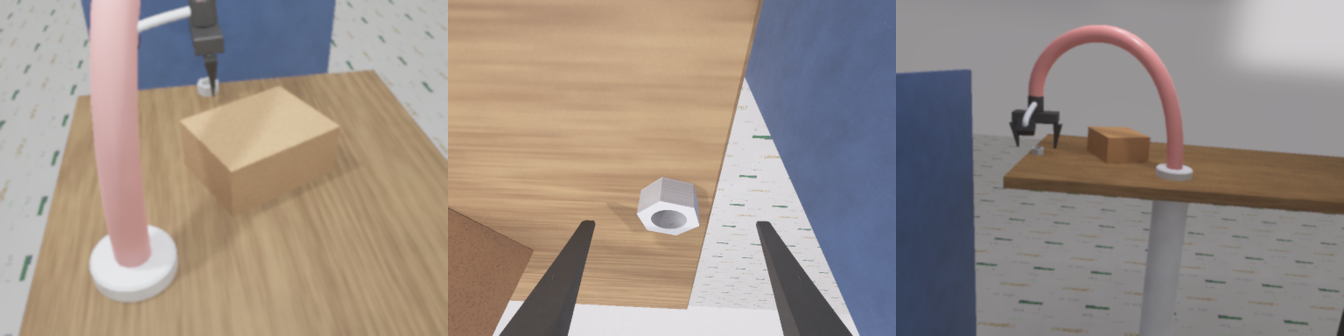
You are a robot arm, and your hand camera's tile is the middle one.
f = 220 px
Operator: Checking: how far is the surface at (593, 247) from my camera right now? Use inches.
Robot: It's roughly 7.7 inches from the lens.
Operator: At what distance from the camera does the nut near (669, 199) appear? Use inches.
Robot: Roughly 4.5 inches from the viewpoint.
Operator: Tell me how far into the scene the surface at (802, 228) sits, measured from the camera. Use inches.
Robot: Around 75.4 inches.
